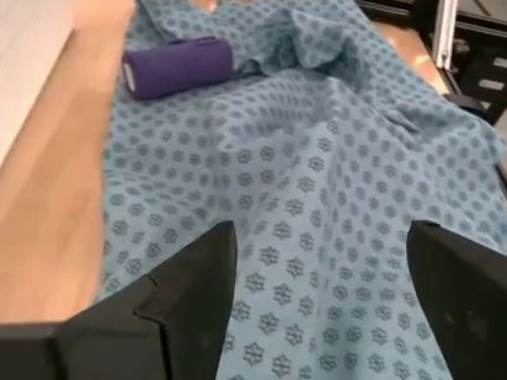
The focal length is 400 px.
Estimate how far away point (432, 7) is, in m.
0.623
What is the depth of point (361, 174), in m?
0.290
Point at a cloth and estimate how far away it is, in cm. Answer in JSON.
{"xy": [320, 151], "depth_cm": 23.8}
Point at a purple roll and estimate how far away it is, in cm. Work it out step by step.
Pixel: (186, 65)
Edge pixels: (126, 78), (231, 54)
Size in the image = √((231 - 126)² + (78 - 54)²) = 108 px
True size ≈ 10.4 cm
Depth = focal length · true size / size in the image = 400 · 10.4 / 108 = 38.5 cm
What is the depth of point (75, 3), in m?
0.484
